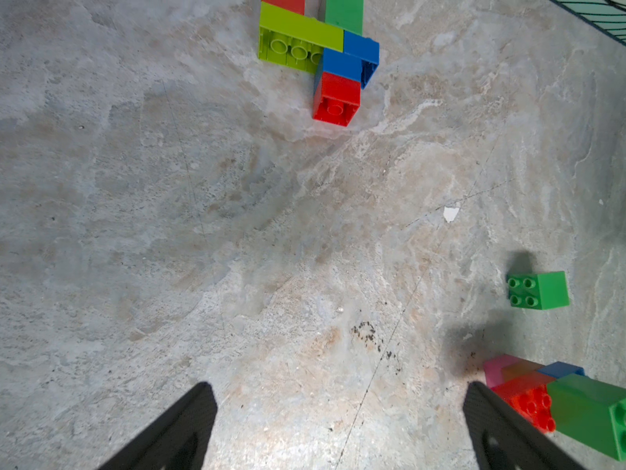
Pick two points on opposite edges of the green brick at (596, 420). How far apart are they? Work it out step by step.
Physical span ≈ 4.3 cm
Edges: (585, 444), (614, 385)
Span in pixels = √((614 - 585)² + (444 - 385)²) = 66 px
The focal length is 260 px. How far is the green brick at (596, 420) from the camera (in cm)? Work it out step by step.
Distance = focal length × physical span / span in pixels = 260 × 4.3 / 66 = 16.9 cm
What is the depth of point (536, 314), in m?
0.290
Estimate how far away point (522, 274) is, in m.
0.290
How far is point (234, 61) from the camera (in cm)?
21.4
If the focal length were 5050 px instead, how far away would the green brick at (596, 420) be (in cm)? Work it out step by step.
Distance = focal length × physical span / span in pixels = 5050 × 4.3 / 66 = 329.0 cm
